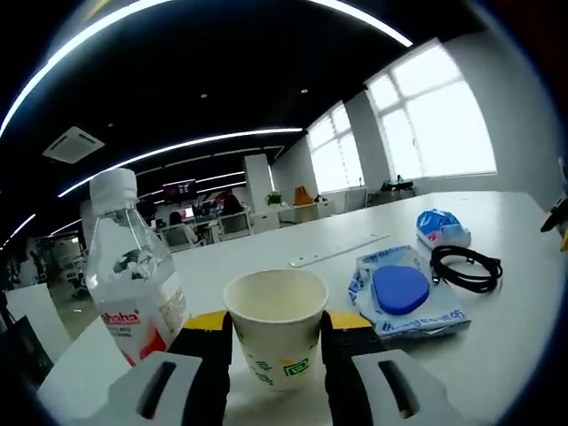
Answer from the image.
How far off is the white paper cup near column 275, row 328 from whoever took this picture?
0.09 meters, roughly.

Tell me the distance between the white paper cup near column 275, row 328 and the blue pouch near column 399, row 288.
Close to 0.18 meters.

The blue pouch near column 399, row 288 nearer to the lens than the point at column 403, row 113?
Yes.

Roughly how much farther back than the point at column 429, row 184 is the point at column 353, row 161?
I'd say 1.54 meters.

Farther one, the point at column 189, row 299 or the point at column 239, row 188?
The point at column 239, row 188 is further.

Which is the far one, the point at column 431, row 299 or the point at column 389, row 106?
the point at column 389, row 106

